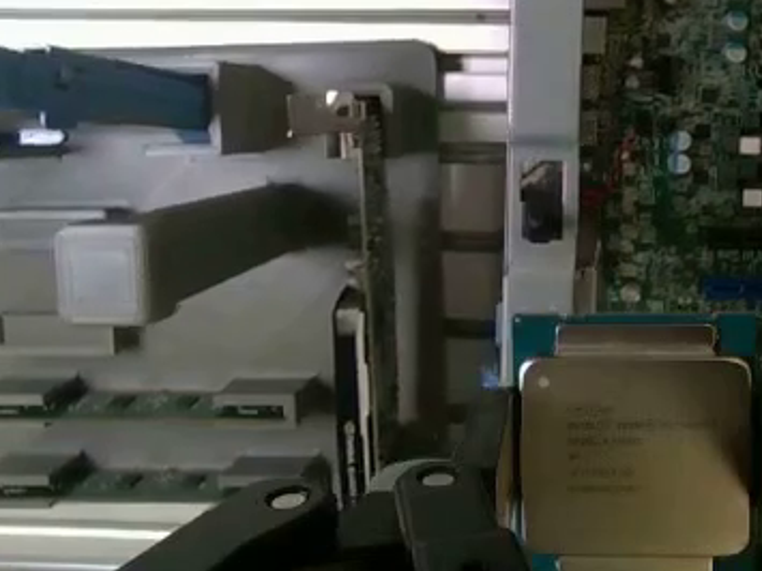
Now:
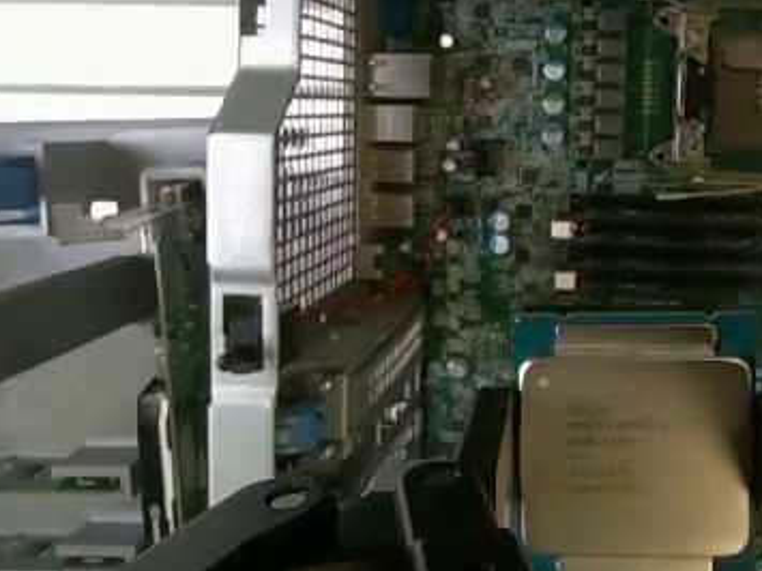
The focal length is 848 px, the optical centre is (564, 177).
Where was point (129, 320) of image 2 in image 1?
[290, 248]
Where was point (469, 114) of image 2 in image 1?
[647, 33]
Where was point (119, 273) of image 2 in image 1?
[282, 198]
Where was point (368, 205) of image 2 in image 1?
hidden
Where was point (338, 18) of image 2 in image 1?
out of view
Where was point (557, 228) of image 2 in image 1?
[746, 144]
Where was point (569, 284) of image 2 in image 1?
[757, 201]
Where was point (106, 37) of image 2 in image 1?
out of view
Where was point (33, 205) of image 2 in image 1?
[205, 124]
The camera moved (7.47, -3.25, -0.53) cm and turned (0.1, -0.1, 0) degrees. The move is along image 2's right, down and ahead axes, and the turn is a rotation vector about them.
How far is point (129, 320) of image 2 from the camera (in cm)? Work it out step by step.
Match in image 1: (290, 248)
Lens distortion: small
With the camera's turn undone = (290, 248) rotated by (-0.1, 0.1, 0) degrees = (292, 249)
Parallax in x = 292 - 129 = 163 px
Pixels from centre = 292 - 564 = -272 px
Depth = (focal length * move right - pixels from centre * move ahead) / parallax = (848 * 7.47 - (-272) * (-0.53)) / 163 = (6334.56 - 144.16) / 163 = 6190.4 / 163 = 38.0 cm
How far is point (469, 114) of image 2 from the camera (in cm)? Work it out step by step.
Match in image 1: (647, 33)
Lens distortion: small
With the camera's turn undone = (647, 33) rotated by (-0.1, 0.1, 0) degrees = (648, 34)
Parallax in x = 648 - 469 = 179 px
Pixels from centre = 648 - 564 = 84 px
Depth = (focal length * move right - pixels from centre * move ahead) / parallax = (848 * 7.47 - 84 * (-0.53)) / 179 = (6334.56 - (-44.52)) / 179 = 6379.08 / 179 = 35.6 cm
